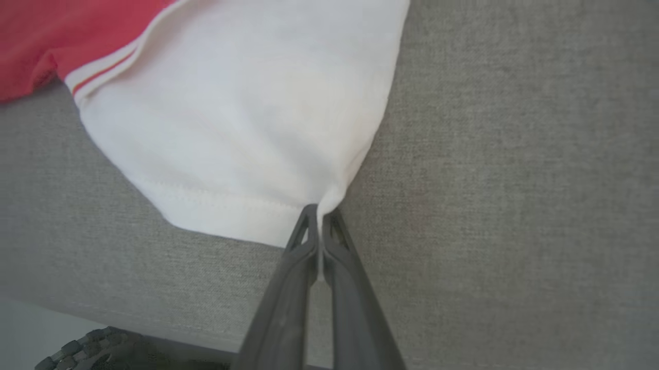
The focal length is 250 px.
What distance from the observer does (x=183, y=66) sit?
0.11 m

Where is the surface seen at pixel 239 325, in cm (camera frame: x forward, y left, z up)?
(11.4, 4.0, -6.4)

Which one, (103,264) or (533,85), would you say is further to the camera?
(103,264)

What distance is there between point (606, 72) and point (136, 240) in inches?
7.89

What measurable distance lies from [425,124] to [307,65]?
5.0 centimetres

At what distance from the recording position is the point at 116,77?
108 millimetres

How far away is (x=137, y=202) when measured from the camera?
116 mm

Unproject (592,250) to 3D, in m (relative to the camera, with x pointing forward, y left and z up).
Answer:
(0.085, -0.093, -0.024)

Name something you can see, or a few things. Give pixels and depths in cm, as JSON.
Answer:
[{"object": "sleeve", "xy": [247, 129], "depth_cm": 10.3}]

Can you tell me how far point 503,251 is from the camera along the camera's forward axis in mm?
90

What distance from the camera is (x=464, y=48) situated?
9.0 centimetres

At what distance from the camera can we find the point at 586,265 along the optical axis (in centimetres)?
8.5

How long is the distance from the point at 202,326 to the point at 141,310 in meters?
0.03

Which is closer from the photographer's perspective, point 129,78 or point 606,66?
point 606,66

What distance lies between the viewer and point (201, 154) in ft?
0.34

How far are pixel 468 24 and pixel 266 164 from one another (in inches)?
3.61

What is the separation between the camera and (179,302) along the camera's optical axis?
0.12 meters
